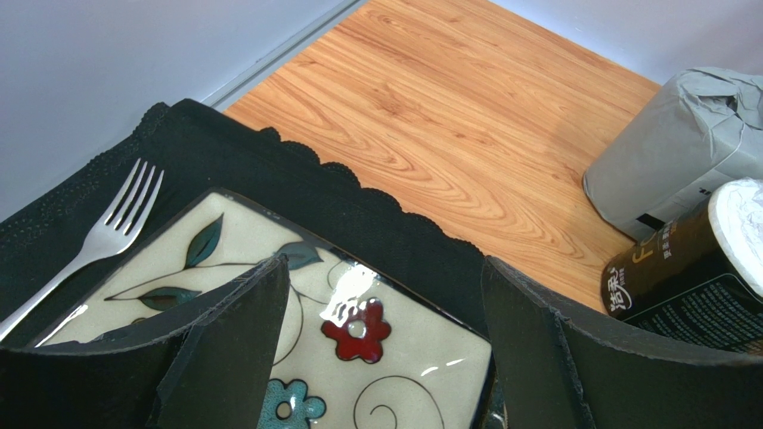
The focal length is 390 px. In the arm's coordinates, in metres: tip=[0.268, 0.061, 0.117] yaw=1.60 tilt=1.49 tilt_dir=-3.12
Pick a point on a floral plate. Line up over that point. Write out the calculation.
Floral plate: at (403, 358)
Spot straight below the gripper: (353, 340)
Offset right in the picture ≈ 0.030 m
Offset up in the picture ≈ -0.008 m
Picture right, in the arm's axes = (cos(yaw), sin(yaw)) = (cos(1.60), sin(1.60)) = (-0.029, 1.000)
Picture up, in the arm's axes = (-sin(yaw), cos(yaw)) = (-1.000, -0.029)
Move = offset right × picture right + offset up × picture up = 0.030 × (-0.029, 1.000) + (-0.008) × (-1.000, -0.029) = (0.007, 0.030) m
New position = tip + move = (0.268, 0.061) + (0.007, 0.030) = (0.275, 0.091) m
Length of the move = √(0.007² + 0.030²) = 0.031 m
Lined up to begin with (within 0.02 m)? 0.031 ≥ 0.02, so no
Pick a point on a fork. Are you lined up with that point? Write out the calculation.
Fork: at (116, 224)
Spot straight below the gripper: (353, 340)
Offset right in the picture ≈ -0.152 m
Offset up in the picture ≈ 0.062 m
Picture right, in the arm's axes = (cos(yaw), sin(yaw)) = (cos(1.60), sin(1.60)) = (-0.029, 1.000)
Picture up, in the arm's axes = (-sin(yaw), cos(yaw)) = (-1.000, -0.029)
Move = offset right × picture right + offset up × picture up = -0.152 × (-0.029, 1.000) + 0.062 × (-1.000, -0.029) = (-0.058, -0.154) m
New position = tip + move = (0.268, 0.061) + (-0.058, -0.154) = (0.210, -0.093) m
Length of the move = √((-0.058)² + (-0.154)²) = 0.165 m
Lined up (within 0.02 m)? 0.165 ≥ 0.02, so no
